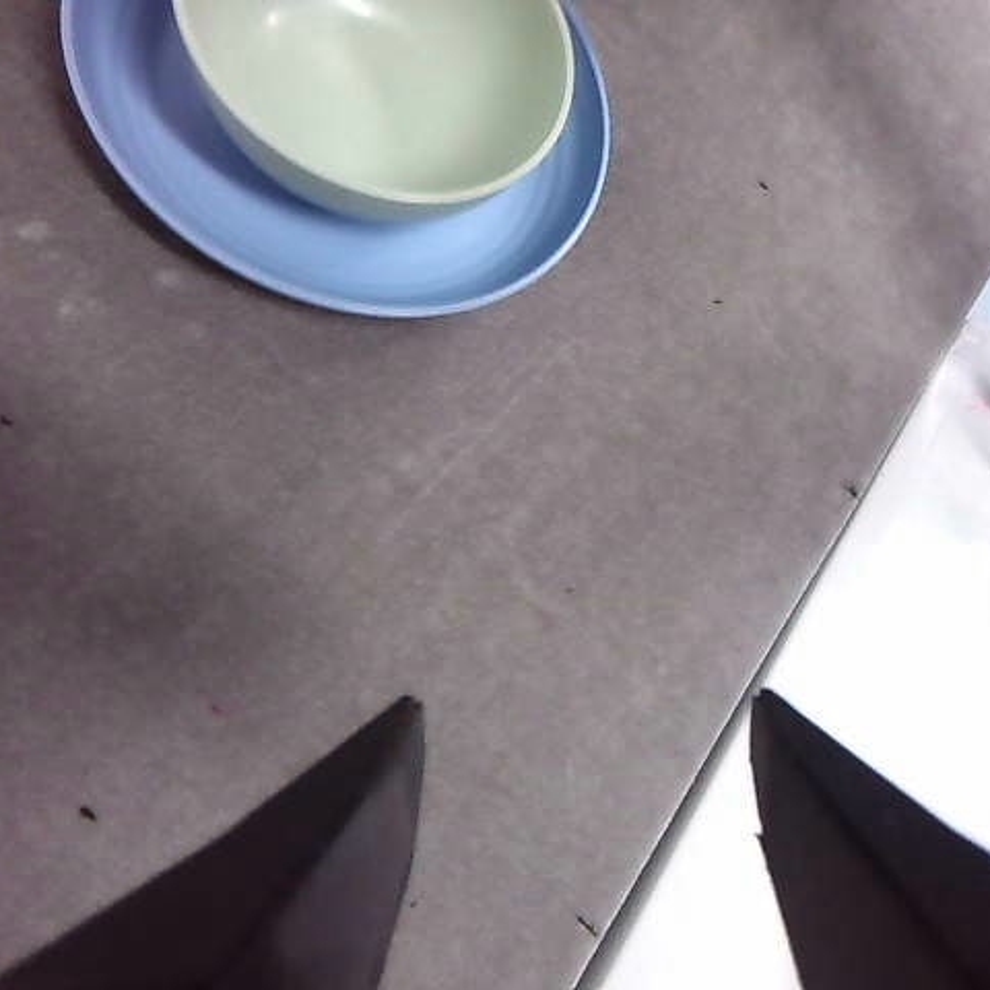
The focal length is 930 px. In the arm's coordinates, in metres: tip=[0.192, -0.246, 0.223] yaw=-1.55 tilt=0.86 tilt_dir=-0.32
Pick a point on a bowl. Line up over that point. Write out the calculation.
Bowl: at (384, 108)
Where the gripper would land: (365, 847)
Gap right in the picture ≈ -0.023 m (as if seen from straight overhead; perspective puts the point's pixel right of the landing spot)
Gap up in the picture ≈ 0.284 m
Picture right, in the arm's axes = (cos(yaw), sin(yaw)) = (cos(-1.55), sin(-1.55)) = (0.021, -1.000)
Picture up, in the arm's axes = (-sin(yaw), cos(yaw)) = (1.000, 0.021)
Move = gap right · picture right + gap up · picture up = -0.023 · (0.021, -1.000) + 0.284 · (1.000, 0.021) = (0.284, 0.029) m
New position = tip + move = (0.192, -0.246) + (0.284, 0.029) = (0.476, -0.217) m
Distance to move = √(0.284² + 0.029²) = 0.285 m
Already lined up (within 0.02 m)? 0.285 ≥ 0.02, so no
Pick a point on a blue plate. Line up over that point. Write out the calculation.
Blue plate: at (454, 262)
Where the gripper would land: (365, 847)
Gap right in the picture ≈ 0.012 m
Gap up in the picture ≈ 0.219 m
Picture right, in the arm's axes = (cos(yaw), sin(yaw)) = (cos(-1.55), sin(-1.55)) = (0.021, -1.000)
Picture up, in the arm's axes = (-sin(yaw), cos(yaw)) = (1.000, 0.021)
Move = gap right · picture right + gap up · picture up = 0.012 · (0.021, -1.000) + 0.219 · (1.000, 0.021) = (0.219, -0.007) m
New position = tip + move = (0.192, -0.246) + (0.219, -0.007) = (0.411, -0.253) m
Distance to move = √(0.219² + (-0.007)²) = 0.219 m
Already lined up (within 0.02 m)? 0.219 ≥ 0.02, so no
